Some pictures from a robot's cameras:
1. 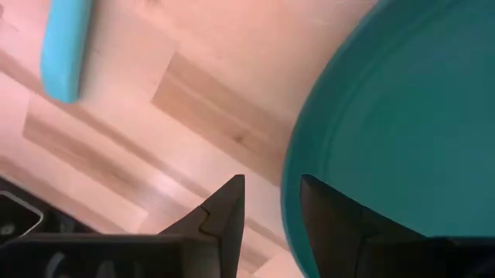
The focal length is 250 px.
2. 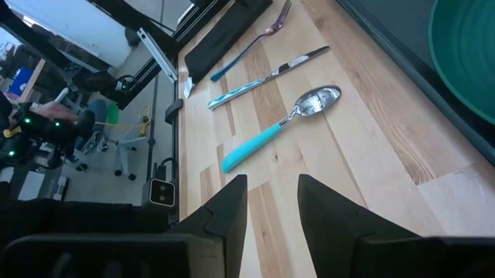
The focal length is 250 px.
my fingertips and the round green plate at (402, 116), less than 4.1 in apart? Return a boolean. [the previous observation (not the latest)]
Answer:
True
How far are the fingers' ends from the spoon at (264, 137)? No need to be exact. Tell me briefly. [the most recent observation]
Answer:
Distance from the fingertips to the spoon at (264, 137): 9 in.
